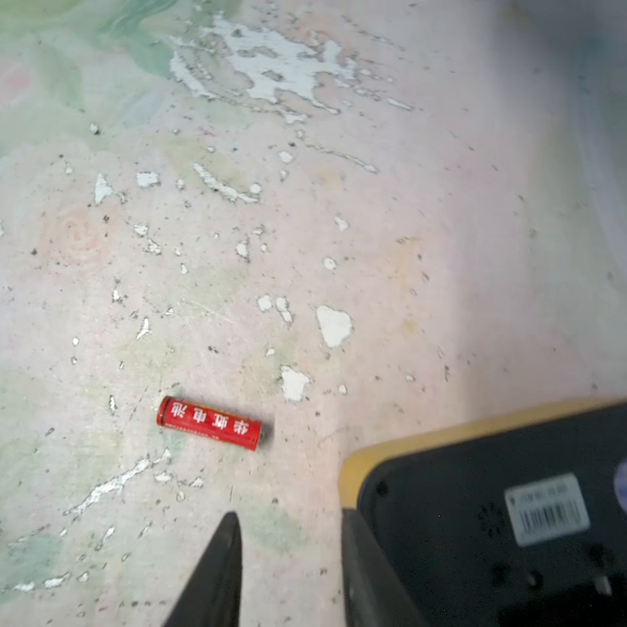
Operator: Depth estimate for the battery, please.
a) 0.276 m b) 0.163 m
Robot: b)
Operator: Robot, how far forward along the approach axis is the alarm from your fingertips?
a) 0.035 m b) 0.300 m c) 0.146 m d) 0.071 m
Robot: a)
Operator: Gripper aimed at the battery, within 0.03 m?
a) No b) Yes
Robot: a)
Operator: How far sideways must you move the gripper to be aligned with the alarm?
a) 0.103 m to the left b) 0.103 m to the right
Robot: b)
